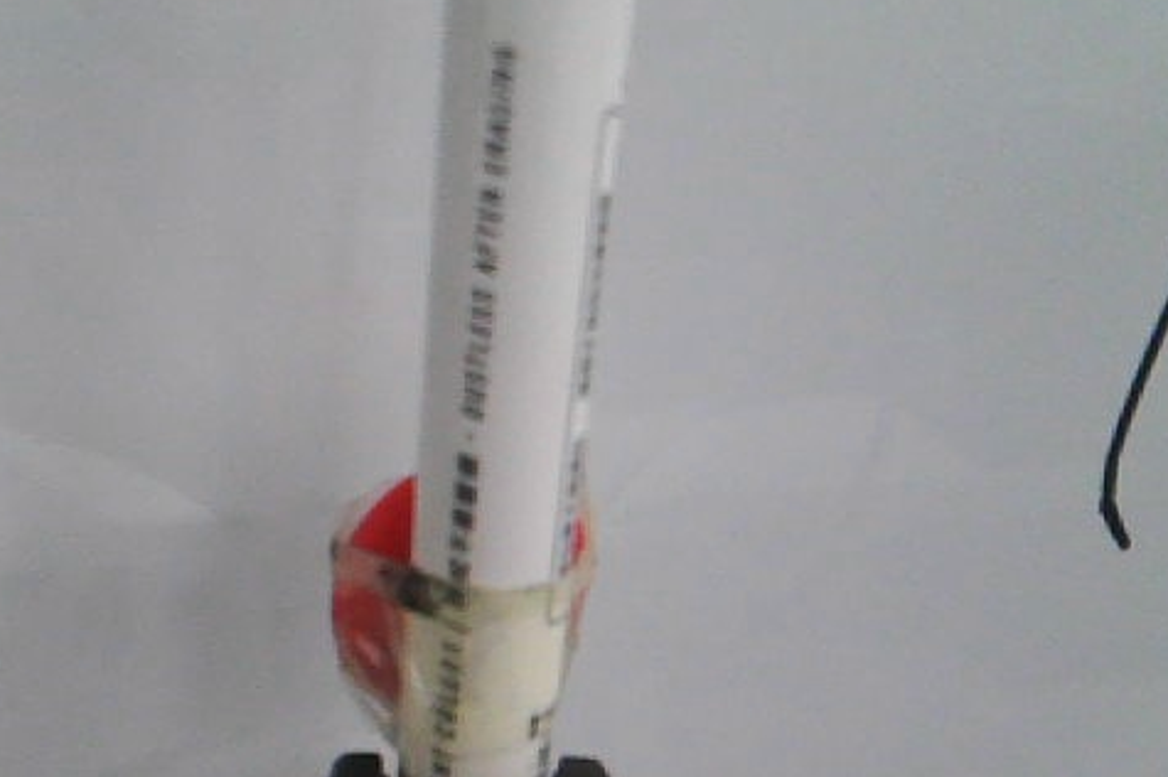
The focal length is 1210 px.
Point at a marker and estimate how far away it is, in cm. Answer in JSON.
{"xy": [534, 28], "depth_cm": 7.9}
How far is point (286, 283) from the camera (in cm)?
13.8
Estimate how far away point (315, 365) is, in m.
0.144
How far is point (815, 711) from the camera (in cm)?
19.8
